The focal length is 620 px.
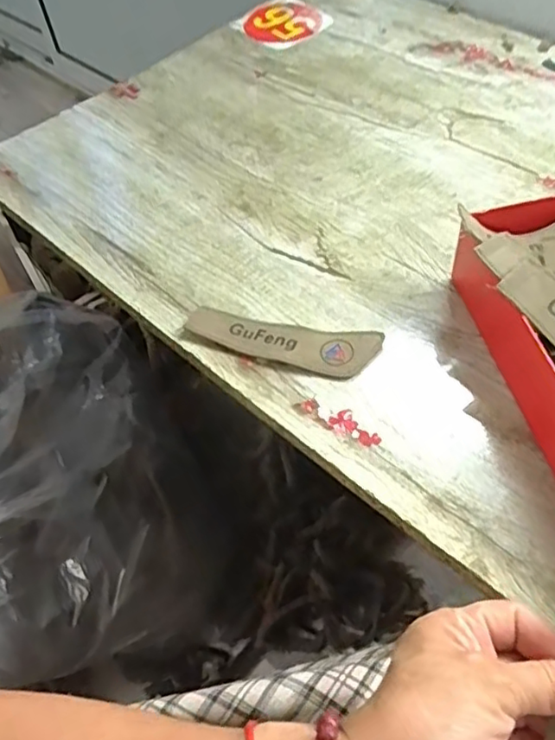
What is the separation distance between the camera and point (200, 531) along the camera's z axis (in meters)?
0.818

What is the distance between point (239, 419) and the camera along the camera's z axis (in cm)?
91.0

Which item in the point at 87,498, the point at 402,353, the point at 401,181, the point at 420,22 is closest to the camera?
the point at 402,353

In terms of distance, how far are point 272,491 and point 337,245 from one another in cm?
42.3

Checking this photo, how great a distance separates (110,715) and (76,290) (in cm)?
103.0

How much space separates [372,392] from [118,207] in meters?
0.347

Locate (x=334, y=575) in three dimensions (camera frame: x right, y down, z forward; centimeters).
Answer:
(8.1, 28.8, 85.1)

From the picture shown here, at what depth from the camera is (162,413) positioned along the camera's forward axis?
87.0 centimetres

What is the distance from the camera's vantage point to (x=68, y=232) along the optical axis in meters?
0.619

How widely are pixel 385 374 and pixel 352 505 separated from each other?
0.483m

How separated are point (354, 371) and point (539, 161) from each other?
0.334 meters

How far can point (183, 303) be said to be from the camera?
54.3 cm

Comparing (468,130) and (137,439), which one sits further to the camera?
(137,439)

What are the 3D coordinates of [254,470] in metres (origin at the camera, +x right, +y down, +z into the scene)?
(-0.033, 0.146, 0.886)

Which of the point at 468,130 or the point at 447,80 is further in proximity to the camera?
the point at 447,80

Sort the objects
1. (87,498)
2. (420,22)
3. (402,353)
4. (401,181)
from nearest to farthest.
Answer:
(402,353) → (401,181) → (87,498) → (420,22)

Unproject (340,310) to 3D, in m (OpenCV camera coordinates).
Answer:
(0.053, -0.049, 0.524)

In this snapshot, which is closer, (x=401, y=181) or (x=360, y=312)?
(x=360, y=312)

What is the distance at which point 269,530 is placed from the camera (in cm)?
85.5

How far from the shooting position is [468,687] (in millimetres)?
229

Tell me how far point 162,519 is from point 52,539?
0.439ft

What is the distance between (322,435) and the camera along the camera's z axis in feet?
1.466

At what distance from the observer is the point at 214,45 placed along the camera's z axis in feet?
2.756
